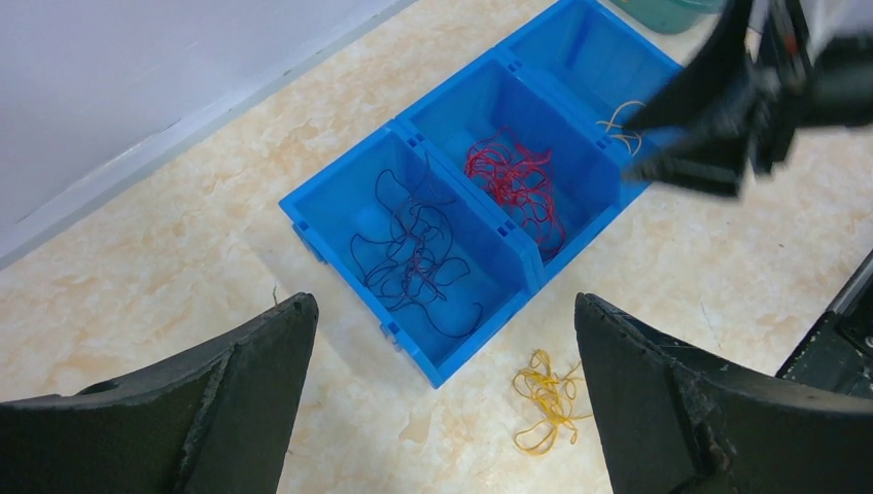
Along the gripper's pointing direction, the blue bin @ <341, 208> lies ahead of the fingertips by 28 cm.
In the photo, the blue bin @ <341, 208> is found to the left of the gripper.
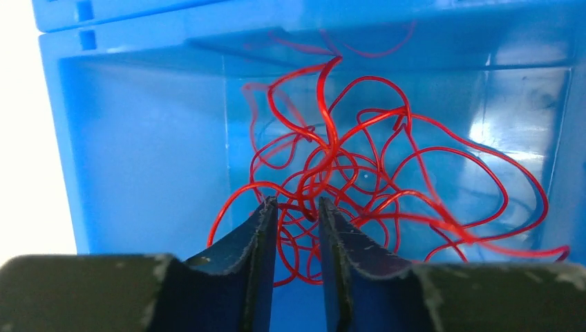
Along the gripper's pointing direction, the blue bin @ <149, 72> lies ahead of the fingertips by 6 cm.
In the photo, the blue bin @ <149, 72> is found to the left of the gripper.
